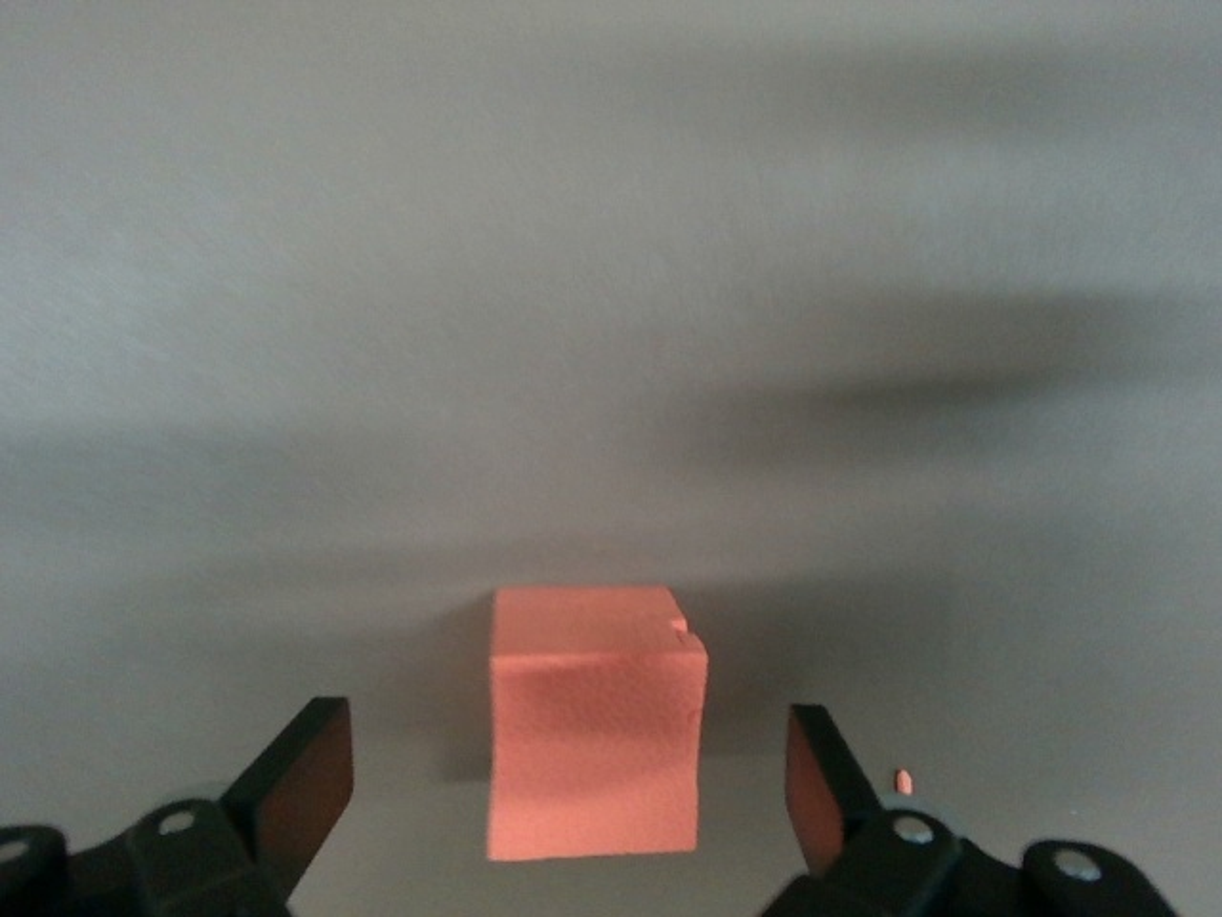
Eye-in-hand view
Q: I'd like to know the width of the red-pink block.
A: 2.1 inches.
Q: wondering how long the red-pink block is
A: 3.1 inches.
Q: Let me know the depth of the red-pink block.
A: 7.6 inches.
